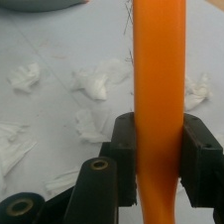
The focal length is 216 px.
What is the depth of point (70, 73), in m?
0.281
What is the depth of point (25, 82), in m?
0.266
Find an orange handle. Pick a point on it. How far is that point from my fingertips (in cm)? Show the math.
Where the fingertips would meet: pixel (154, 131), depth ~ 11.2 cm
Orange handle: pixel (158, 75), depth ~ 8.8 cm
Forward = object depth - fingertip depth = 8.8 - 11.2 = -2.4 cm
Right of the fingertips ~ 0.0 cm
Down from the fingertips ~ -2.4 cm
Distance = sqrt(forward**2 + right**2 + down**2) = sqrt((-2.4)**2 + 0.0**2 + (-2.4)**2) = 3.4 cm
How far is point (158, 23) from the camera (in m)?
0.084
